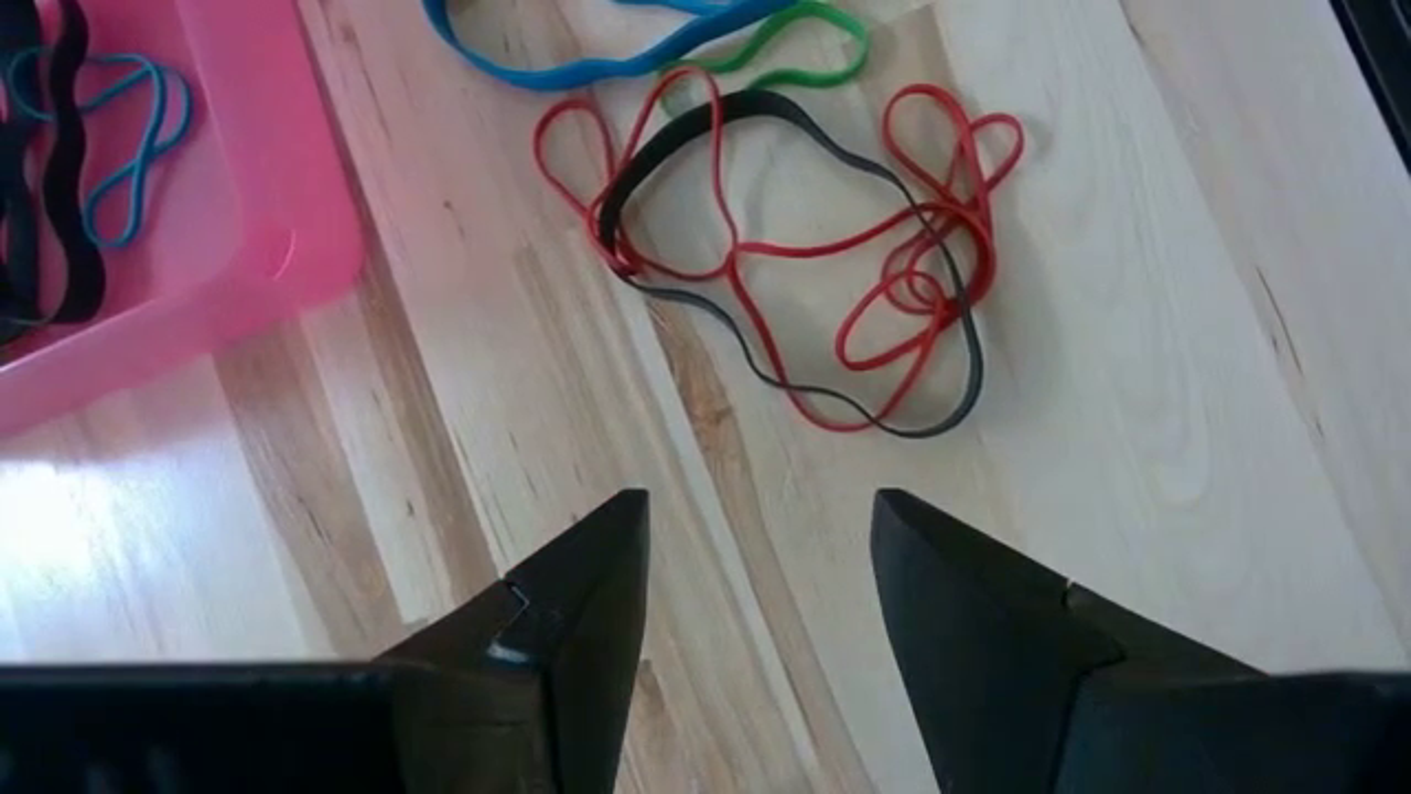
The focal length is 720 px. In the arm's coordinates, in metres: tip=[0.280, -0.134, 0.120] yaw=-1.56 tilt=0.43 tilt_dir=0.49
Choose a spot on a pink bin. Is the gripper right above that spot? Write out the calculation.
Pink bin: pixel (248, 250)
Spot straight below the gripper: (824, 472)
Error right in the picture ≈ -0.165 m
Error up in the picture ≈ 0.068 m
Picture right, in the arm's axes = (cos(yaw), sin(yaw)) = (cos(-1.56), sin(-1.56)) = (0.011, -1.000)
Picture up, in the arm's axes = (-sin(yaw), cos(yaw)) = (1.000, 0.011)
Move = error right × picture right + error up × picture up = -0.165 × (0.011, -1.000) + 0.068 × (1.000, 0.011) = (0.066, 0.166) m
Goal = tip + move = (0.280, -0.134) + (0.066, 0.166) = (0.346, 0.032) m
Distance to move = √(0.066² + 0.166²) = 0.179 m
Lined up (within 0.02 m)? 0.179 ≥ 0.02, so no
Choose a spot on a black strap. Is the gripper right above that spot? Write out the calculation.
Black strap: pixel (752, 102)
Spot straight below the gripper: (824, 472)
Error right in the picture ≈ -0.023 m
Error up in the picture ≈ 0.123 m
Picture right, in the arm's axes = (cos(yaw), sin(yaw)) = (cos(-1.56), sin(-1.56)) = (0.011, -1.000)
Picture up, in the arm's axes = (-sin(yaw), cos(yaw)) = (1.000, 0.011)
Move = error right × picture right + error up × picture up = -0.023 × (0.011, -1.000) + 0.123 × (1.000, 0.011) = (0.123, 0.024) m
Goal = tip + move = (0.280, -0.134) + (0.123, 0.024) = (0.403, -0.110) m
Distance to move = √(0.123² + 0.024²) = 0.125 m
Lined up (within 0.02 m)? 0.125 ≥ 0.02, so no
